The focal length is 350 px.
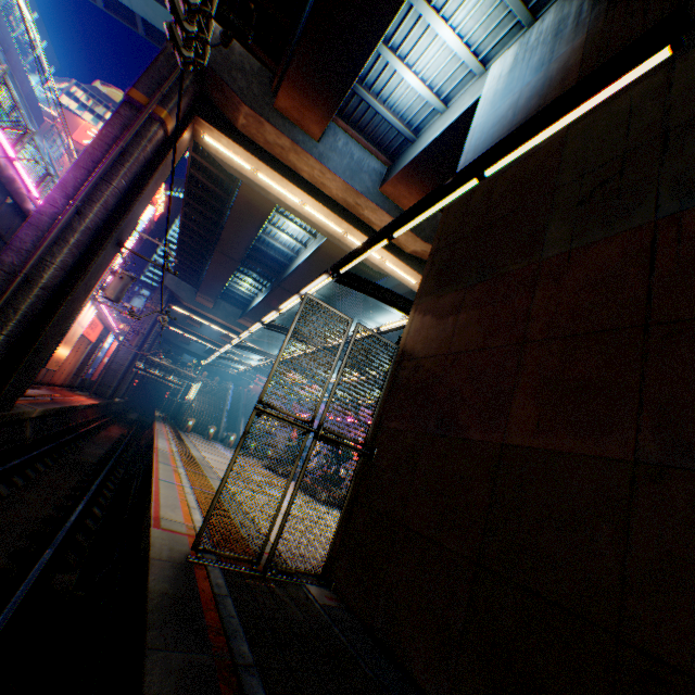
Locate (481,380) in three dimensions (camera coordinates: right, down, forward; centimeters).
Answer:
(211, 52, 546)

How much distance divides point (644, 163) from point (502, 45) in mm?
9324

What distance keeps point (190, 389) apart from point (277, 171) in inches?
1429

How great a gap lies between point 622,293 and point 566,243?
1425 millimetres

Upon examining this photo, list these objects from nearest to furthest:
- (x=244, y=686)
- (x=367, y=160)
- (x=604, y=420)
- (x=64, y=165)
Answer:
(x=244, y=686) < (x=604, y=420) < (x=367, y=160) < (x=64, y=165)

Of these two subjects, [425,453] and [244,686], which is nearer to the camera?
[244,686]

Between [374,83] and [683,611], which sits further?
[374,83]

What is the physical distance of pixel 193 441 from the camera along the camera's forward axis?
24.8 m

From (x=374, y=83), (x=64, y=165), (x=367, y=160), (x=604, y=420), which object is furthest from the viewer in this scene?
(x=64, y=165)

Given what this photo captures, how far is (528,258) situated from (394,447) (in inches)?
159

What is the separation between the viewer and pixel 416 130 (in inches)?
570

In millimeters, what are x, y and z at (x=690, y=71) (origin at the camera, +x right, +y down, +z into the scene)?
(4776, -3852, 4844)

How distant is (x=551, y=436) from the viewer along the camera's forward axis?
415 centimetres

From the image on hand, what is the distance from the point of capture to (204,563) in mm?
5316

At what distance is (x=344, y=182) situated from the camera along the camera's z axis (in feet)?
49.7

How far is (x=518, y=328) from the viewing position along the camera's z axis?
532cm

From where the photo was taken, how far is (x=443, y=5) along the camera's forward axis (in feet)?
34.6

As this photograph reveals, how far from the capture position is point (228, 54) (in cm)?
1323

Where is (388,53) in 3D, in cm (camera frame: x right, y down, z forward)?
(140, -1006, 1191)

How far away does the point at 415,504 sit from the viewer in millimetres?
5438

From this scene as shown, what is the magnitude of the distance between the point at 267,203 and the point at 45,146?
36045 millimetres

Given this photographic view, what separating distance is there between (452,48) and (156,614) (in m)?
15.4

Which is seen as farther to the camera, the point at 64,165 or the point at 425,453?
the point at 64,165
